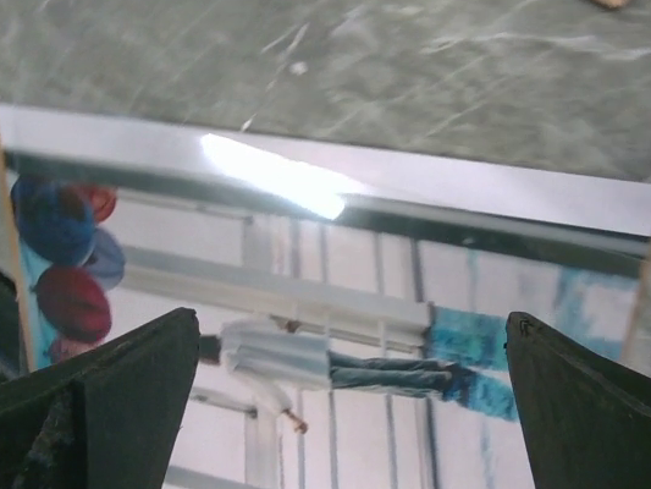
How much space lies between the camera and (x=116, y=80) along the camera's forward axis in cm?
32.6

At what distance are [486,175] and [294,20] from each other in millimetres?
129

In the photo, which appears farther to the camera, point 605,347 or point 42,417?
point 605,347

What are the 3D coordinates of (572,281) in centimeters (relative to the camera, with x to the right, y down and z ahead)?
(13.1, 2.0, 27.1)

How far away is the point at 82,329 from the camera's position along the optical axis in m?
0.392

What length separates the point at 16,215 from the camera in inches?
14.84

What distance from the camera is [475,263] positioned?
0.933 feet

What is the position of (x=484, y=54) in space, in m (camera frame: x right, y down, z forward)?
(0.078, -0.093, 0.255)

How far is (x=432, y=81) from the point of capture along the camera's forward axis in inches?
10.52

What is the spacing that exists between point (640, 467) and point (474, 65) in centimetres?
22.5

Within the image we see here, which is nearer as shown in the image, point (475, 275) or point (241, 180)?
point (475, 275)

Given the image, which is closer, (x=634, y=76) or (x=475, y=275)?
(x=634, y=76)

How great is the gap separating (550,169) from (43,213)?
32.1 centimetres

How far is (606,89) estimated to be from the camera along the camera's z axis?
242mm

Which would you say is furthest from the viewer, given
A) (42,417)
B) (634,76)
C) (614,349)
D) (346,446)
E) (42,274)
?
(42,274)

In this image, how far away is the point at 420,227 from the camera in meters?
0.288

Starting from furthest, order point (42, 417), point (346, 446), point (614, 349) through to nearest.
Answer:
point (346, 446), point (614, 349), point (42, 417)

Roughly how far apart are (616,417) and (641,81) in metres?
0.216

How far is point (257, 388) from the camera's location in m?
0.359

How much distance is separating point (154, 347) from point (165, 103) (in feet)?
0.758

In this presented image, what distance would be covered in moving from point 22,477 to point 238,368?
0.936 ft

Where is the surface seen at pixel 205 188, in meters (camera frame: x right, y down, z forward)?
(-0.071, -0.033, 0.324)

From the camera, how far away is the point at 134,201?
0.343 m
